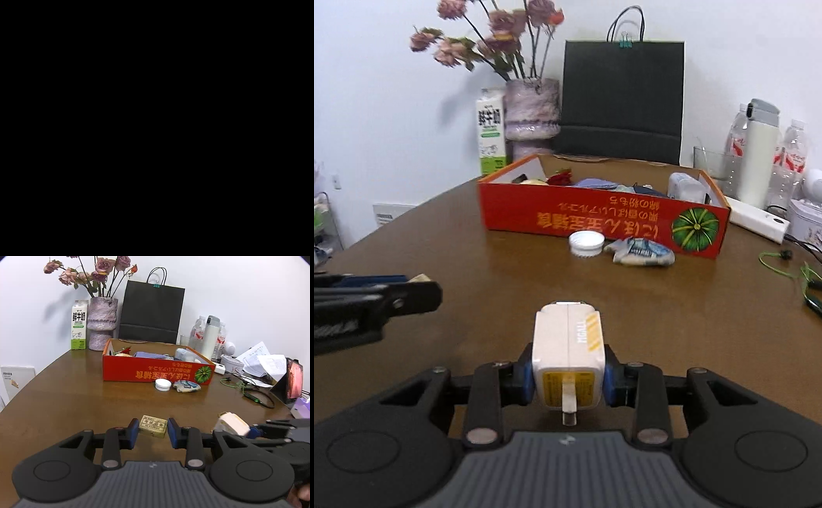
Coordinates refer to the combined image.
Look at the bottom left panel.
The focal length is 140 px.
Determine the distance from the brown counter near (x=68, y=395) to the small yellowed eraser near (x=153, y=426). (Unit: metres)
The distance is about 0.239 metres.
The small yellowed eraser near (x=153, y=426) — depth, in metres?
I'd estimate 0.147 metres.
The brown counter near (x=68, y=395): less than 0.5 metres from camera? Yes or no?
Yes.
